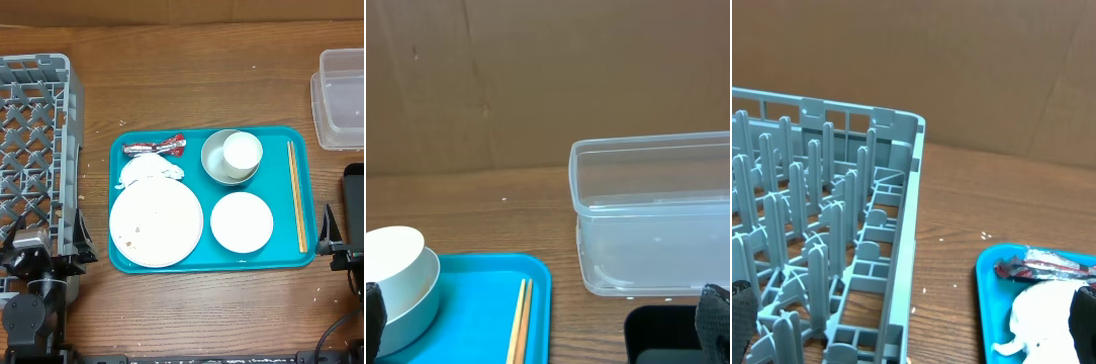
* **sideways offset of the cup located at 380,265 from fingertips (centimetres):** left 14
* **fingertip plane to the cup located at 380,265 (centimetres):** 15
